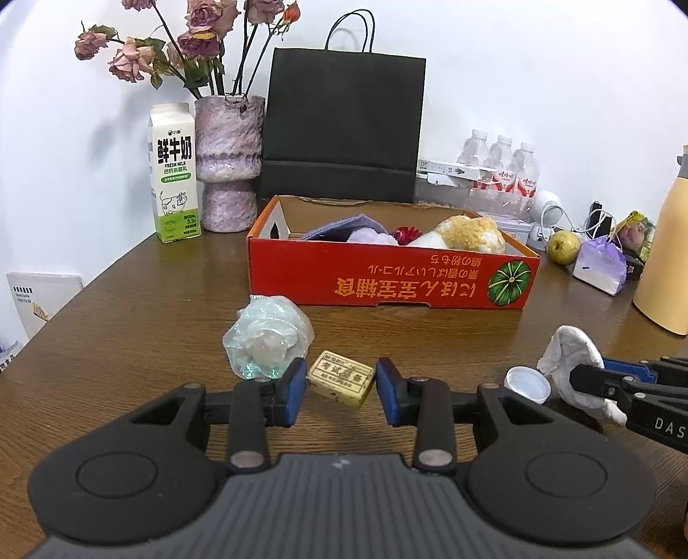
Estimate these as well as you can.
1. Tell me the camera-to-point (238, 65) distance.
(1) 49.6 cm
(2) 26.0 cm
1
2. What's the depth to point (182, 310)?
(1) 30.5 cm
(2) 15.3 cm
1
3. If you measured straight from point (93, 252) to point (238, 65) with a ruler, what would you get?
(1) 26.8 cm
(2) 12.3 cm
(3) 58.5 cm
3
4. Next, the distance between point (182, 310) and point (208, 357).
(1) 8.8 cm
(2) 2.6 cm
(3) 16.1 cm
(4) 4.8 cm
1
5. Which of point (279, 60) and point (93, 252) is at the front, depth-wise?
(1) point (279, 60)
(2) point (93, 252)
1
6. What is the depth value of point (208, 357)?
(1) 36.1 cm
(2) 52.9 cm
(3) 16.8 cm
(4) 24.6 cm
4
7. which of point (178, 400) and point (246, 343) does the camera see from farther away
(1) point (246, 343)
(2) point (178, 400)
1
